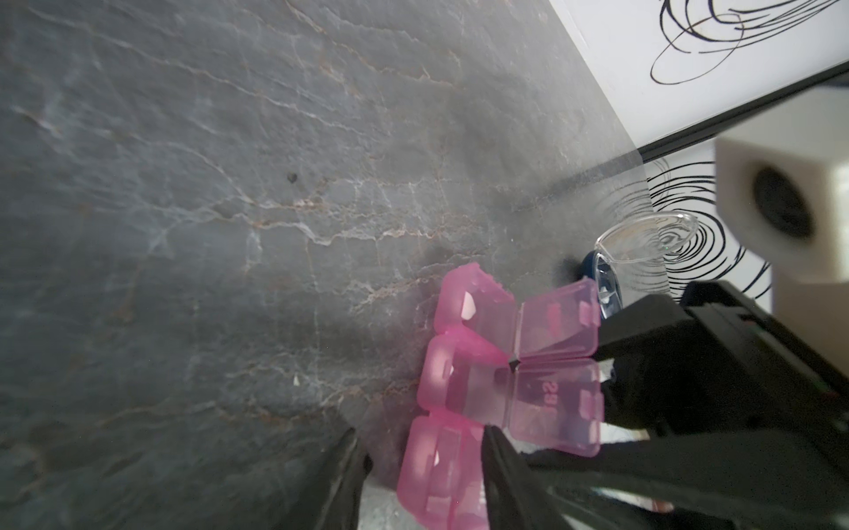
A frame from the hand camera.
Does the pink box at (464, 380) lie left or right of the jaws?
right
